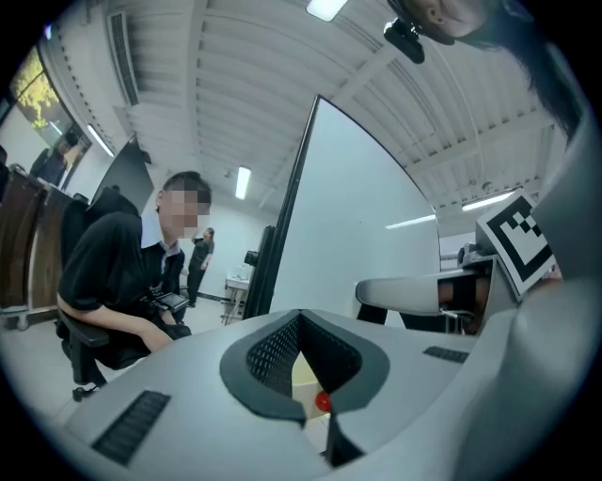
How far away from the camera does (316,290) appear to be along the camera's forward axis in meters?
0.27

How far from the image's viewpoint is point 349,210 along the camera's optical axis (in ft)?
1.16

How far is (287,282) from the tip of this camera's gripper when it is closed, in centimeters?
14.3

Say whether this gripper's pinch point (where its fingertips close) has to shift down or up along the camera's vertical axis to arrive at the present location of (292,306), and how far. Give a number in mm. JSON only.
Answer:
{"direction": "down", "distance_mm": 70}

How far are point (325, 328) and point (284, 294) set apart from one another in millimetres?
176

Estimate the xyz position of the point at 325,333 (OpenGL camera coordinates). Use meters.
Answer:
(0.015, -0.056, -0.075)

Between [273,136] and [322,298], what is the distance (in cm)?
258.2

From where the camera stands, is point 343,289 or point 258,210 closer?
point 343,289

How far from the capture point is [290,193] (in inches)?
10.90

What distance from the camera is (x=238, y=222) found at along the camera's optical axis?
135.75 inches

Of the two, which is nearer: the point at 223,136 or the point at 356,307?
the point at 356,307

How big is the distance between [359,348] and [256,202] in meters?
4.01

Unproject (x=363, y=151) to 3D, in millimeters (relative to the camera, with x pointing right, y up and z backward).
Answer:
(230, 326, -451)

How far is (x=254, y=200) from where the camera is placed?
3688mm

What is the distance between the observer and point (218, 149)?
90.85 inches

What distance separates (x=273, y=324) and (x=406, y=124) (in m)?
2.75

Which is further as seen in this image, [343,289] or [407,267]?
[407,267]

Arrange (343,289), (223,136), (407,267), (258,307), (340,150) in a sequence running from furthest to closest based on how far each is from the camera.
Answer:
(223,136)
(407,267)
(340,150)
(343,289)
(258,307)

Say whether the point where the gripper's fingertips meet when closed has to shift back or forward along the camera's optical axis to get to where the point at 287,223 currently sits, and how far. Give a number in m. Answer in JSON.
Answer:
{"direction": "forward", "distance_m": 0.151}

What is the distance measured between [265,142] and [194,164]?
1895 mm

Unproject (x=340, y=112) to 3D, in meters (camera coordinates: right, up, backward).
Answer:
(0.155, 0.511, -0.444)

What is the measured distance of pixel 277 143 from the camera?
7.024 feet

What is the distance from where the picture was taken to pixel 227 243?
10.598ft

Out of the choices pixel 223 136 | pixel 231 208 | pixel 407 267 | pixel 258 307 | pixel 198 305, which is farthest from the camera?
pixel 231 208

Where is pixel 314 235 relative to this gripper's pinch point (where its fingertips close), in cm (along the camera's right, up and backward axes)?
(1.9, 6.2, -18.0)

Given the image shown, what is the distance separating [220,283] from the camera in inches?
118.07

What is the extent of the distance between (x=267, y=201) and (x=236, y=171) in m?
1.08
